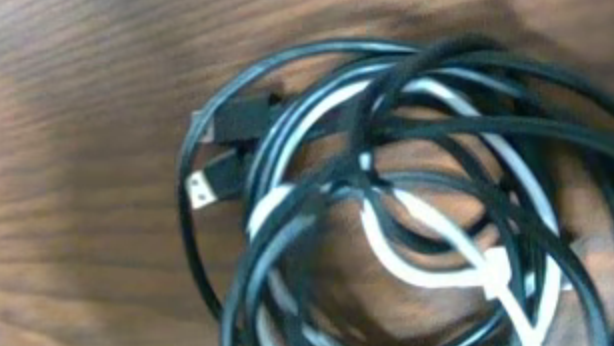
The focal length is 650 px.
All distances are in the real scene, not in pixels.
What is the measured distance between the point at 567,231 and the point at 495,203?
0.88 inches

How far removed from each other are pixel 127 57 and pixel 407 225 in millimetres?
144

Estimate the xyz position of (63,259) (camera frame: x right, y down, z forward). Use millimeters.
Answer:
(-106, 38, 291)

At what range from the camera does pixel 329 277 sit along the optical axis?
0.694 ft

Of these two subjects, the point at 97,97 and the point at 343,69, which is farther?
the point at 97,97

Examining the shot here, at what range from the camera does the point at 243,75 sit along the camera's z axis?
0.224m

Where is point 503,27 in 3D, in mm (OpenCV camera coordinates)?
(56, -41, 184)

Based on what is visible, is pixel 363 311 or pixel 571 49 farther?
pixel 363 311

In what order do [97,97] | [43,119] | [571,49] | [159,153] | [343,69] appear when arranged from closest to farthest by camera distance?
[571,49] < [343,69] < [159,153] < [97,97] < [43,119]

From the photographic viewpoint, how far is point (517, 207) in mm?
165

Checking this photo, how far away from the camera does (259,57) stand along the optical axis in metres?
0.234

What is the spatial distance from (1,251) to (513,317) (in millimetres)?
250

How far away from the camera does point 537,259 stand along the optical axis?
0.540ft

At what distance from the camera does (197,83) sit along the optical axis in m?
0.251

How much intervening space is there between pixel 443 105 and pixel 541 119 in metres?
0.028

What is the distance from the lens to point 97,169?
281 mm

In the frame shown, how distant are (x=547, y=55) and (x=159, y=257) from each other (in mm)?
161

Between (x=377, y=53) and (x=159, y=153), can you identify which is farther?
(x=159, y=153)

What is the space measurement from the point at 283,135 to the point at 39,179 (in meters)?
0.150

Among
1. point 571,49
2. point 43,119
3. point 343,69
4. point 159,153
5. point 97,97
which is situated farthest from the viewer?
point 43,119

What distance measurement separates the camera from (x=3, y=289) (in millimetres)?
315

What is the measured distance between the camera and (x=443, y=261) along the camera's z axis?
0.619ft

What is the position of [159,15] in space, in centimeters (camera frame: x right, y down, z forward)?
(-5.7, -6.1, 26.4)
